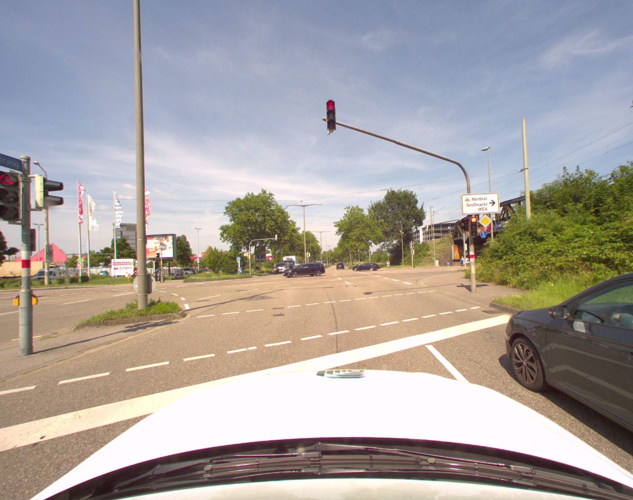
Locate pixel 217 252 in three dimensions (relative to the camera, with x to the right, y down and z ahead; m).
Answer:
(-17.61, 0.57, 53.92)

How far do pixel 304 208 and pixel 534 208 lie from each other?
98.4ft

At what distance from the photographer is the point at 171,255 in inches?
1363

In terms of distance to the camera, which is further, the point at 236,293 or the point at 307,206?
the point at 307,206

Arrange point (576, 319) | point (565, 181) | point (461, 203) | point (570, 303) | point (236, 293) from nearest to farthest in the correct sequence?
point (576, 319) < point (570, 303) < point (461, 203) < point (236, 293) < point (565, 181)

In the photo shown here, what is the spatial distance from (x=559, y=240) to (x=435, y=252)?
4152cm

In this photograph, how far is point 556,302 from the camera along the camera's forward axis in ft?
8.79

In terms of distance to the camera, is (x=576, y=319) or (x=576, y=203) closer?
(x=576, y=319)

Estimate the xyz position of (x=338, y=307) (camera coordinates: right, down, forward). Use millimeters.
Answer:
(739, 1821, 9344)

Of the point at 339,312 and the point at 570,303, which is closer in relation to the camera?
the point at 570,303

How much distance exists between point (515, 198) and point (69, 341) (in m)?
43.9

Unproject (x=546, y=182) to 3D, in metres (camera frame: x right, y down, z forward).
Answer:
(17.81, -5.14, 21.65)

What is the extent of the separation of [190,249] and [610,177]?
56241mm

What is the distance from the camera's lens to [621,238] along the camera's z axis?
10.2 metres

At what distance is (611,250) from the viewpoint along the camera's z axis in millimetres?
9067

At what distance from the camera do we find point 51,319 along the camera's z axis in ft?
32.1

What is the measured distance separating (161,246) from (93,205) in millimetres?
15615

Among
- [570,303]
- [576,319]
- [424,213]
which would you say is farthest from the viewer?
[424,213]

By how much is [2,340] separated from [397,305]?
386 inches

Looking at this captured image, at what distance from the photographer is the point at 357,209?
196 ft

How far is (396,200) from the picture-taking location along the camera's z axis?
2464 inches

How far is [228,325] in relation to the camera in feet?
23.4

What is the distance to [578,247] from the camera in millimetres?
10719
